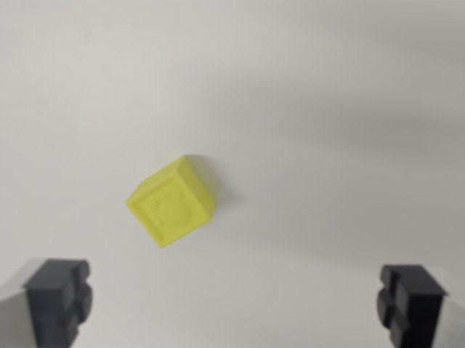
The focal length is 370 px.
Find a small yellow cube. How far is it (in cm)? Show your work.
Location: (171, 203)
Endpoints: (142, 225), (202, 183)
Size in the image = √((202 - 142)² + (225 - 183)²) = 73 px
Actual size ≈ 6.6 cm
Distance = focal length × actual size / size in the image = 370 × 6.6 / 73 = 33.5 cm
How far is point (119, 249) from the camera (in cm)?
37.9
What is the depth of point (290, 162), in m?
0.353
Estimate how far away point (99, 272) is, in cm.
38.6
